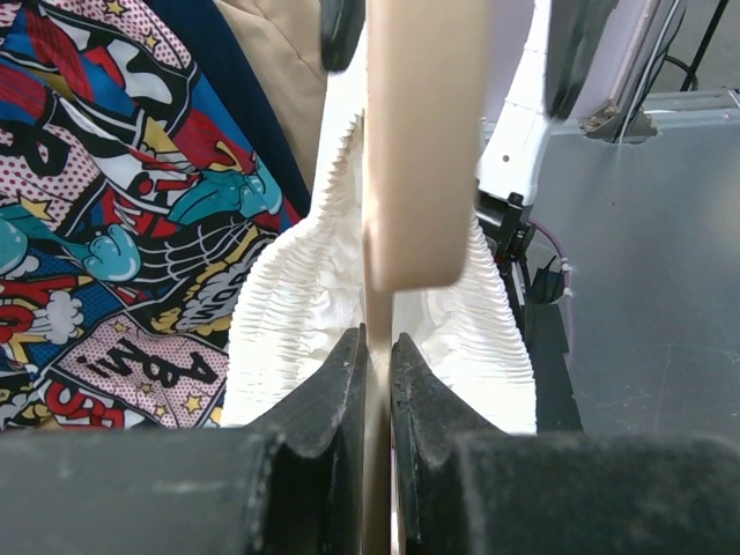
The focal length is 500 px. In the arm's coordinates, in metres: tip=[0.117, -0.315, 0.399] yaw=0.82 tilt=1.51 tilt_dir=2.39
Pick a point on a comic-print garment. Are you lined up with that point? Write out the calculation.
Comic-print garment: pixel (90, 184)
Spot straight below the gripper: (396, 546)
Offset right in the picture ~ -0.198 m
Offset up in the picture ~ 0.175 m
Picture right, in the arm's axes = (cos(yaw), sin(yaw)) = (cos(0.82), sin(0.82)) = (0.682, 0.731)
Picture up, in the arm's axes = (-sin(yaw), cos(yaw)) = (-0.731, 0.682)
Move = offset right * picture right + offset up * picture up = -0.198 * (0.682, 0.731) + 0.175 * (-0.731, 0.682) = (-0.263, -0.025) m
Goal = tip + move = (0.117, -0.315) + (-0.263, -0.025) = (-0.146, -0.340) m
Length of the move = sqrt((-0.263)**2 + (-0.025)**2) = 0.264 m
Lined up (within 0.02 m)? 0.264 >= 0.02, so no
